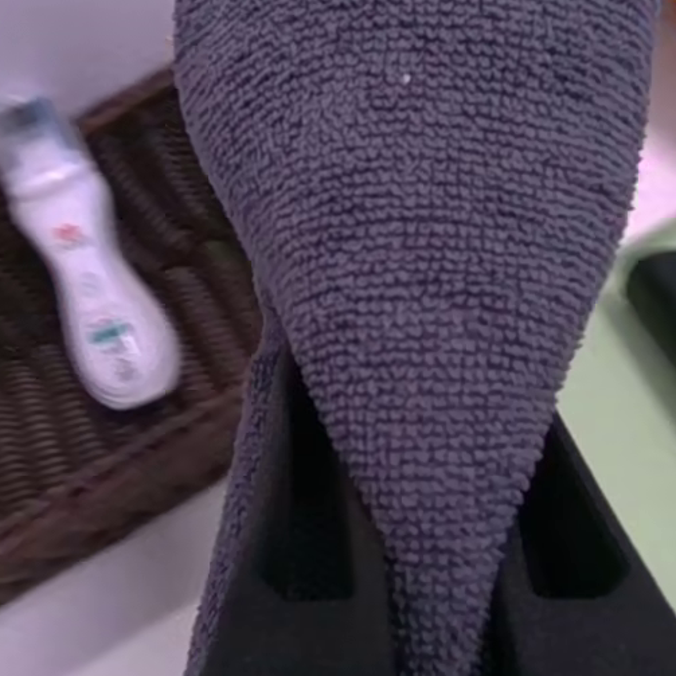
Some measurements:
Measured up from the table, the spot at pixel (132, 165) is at 78mm.
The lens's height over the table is 373mm.
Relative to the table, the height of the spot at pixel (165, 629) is 0mm.
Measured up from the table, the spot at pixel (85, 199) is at 111mm.
